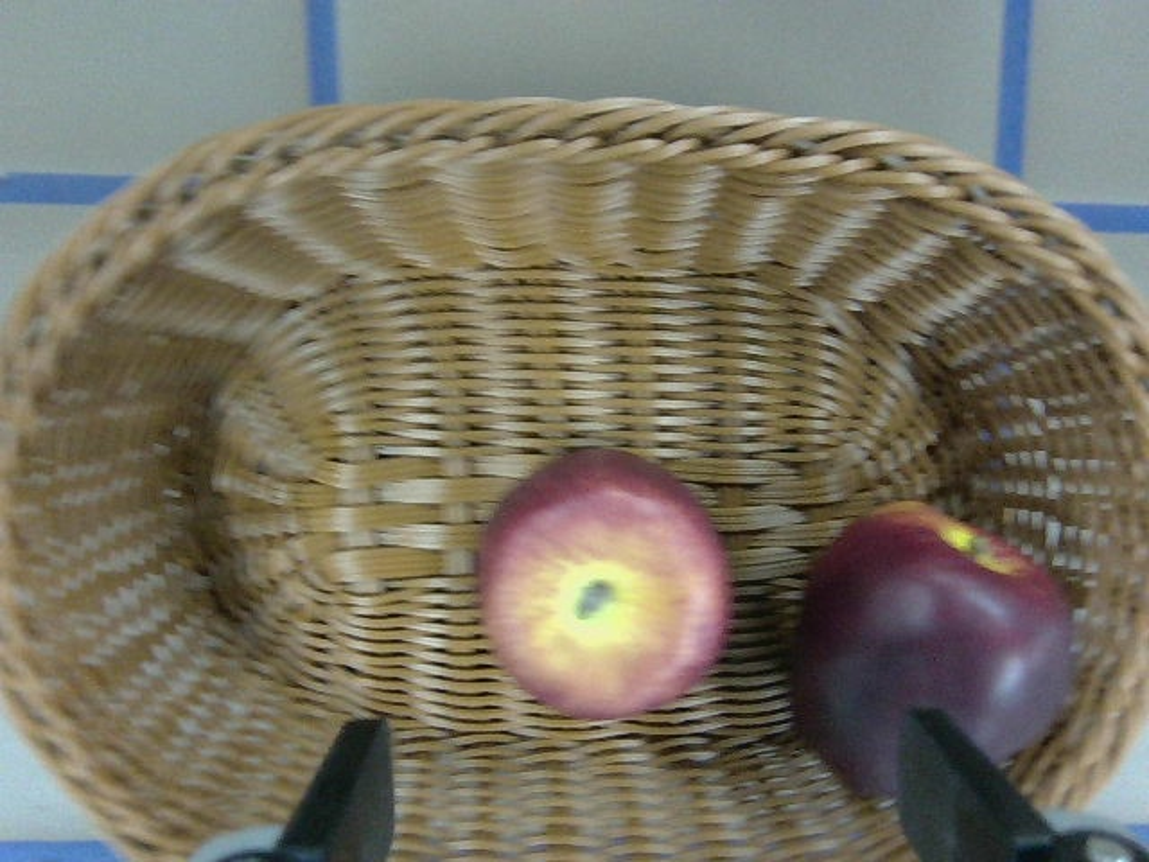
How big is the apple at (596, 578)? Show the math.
True span ≈ 7.3 cm
Opposite edges: (527, 480), (679, 694)
Span in the image = √((679 - 527)² + (694 - 480)²) = 262 px
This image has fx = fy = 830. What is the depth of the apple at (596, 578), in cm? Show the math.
Depth = focal length · true span / span in the image = 830 · 7.3 / 262 = 23.1 cm
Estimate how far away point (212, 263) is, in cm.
23.8
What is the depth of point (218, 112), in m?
0.276
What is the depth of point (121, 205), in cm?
21.5
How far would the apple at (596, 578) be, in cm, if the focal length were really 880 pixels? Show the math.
Depth = focal length · true span / span in the image = 880 · 7.3 / 262 = 24.5 cm
